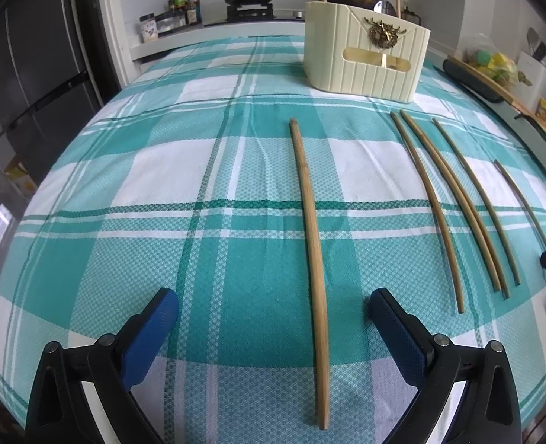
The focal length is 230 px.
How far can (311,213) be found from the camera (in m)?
0.14

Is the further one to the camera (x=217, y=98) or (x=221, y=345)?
(x=217, y=98)

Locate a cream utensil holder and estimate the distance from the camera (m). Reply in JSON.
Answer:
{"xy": [367, 51], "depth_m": 0.203}

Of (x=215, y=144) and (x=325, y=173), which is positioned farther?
(x=215, y=144)

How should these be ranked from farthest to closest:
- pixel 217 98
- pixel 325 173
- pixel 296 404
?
pixel 217 98 → pixel 325 173 → pixel 296 404

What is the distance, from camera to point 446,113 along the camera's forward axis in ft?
0.83

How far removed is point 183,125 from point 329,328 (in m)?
0.22

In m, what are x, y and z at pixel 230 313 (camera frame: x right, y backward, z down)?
(-0.020, -0.103, 0.044)

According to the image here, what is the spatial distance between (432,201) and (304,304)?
123mm

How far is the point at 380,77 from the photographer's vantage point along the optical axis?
0.751 feet

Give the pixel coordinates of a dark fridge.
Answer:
(32, 73)

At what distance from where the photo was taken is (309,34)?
231 millimetres

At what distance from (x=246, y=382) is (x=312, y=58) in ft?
1.07

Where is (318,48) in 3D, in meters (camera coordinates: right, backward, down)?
(0.056, -0.218, -0.211)

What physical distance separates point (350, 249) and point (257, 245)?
5.2 centimetres

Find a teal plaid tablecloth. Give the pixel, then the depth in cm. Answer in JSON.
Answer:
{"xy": [125, 211], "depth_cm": 14.3}

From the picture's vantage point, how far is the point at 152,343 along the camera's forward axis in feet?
0.24

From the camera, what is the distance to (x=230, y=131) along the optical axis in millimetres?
195

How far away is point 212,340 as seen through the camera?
0.10 meters

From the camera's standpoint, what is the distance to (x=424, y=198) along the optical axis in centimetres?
14.5
